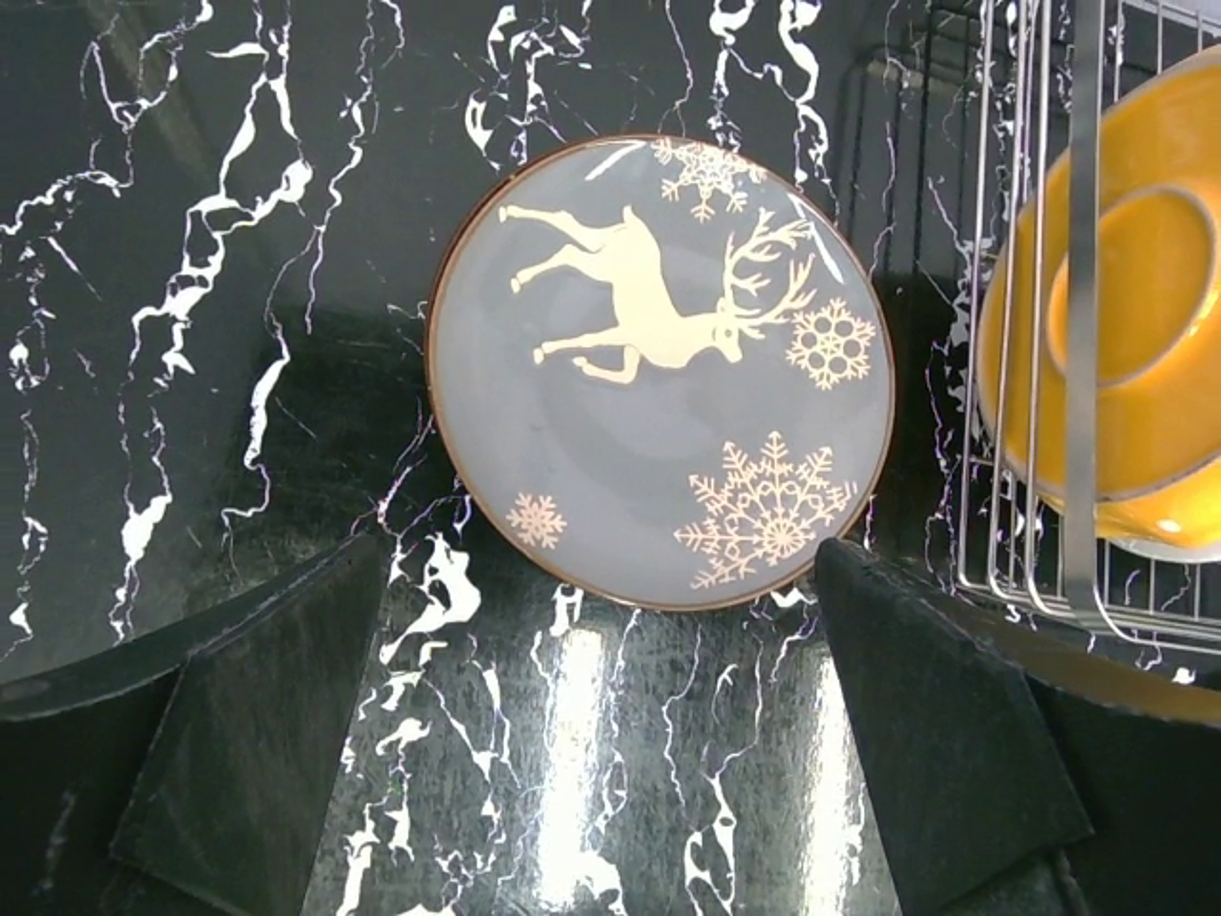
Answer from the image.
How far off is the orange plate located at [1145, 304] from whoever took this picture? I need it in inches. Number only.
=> 10.9
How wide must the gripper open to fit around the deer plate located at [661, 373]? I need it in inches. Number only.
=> 8.4
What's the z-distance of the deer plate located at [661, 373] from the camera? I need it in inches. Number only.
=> 13.4
